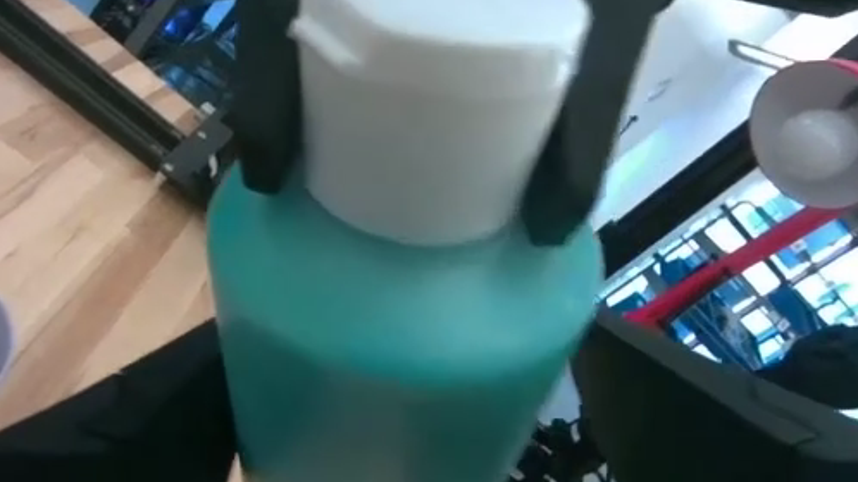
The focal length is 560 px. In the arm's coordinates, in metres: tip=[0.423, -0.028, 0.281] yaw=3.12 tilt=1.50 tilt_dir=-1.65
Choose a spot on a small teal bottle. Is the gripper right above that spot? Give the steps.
Small teal bottle: pixel (404, 319)
Going straight down, the gripper lands: below the picture
Error right in the picture ≈ -0.025 m
Error up in the picture ≈ -0.043 m, ignoring height (the point only appears above the landing spot because of the viewpoint)
Picture right, in the arm's axes = (cos(yaw), sin(yaw)) = (cos(3.12), sin(3.12)) = (-1.000, 0.022)
Picture up, in the arm's axes = (-sin(yaw), cos(yaw)) = (-0.022, -1.000)
Move = error right × picture right + error up × picture up = -0.025 × (-1.000, 0.022) + (-0.043) × (-0.022, -1.000) = (0.026, 0.042) m
Goal = tip + move = (0.423, -0.028) + (0.026, 0.042) = (0.449, 0.014) m
Length of the move = √(0.026² + 0.042²) = 0.049 m
Lined up (within 0.02 m)? 0.049 ≥ 0.02, so no
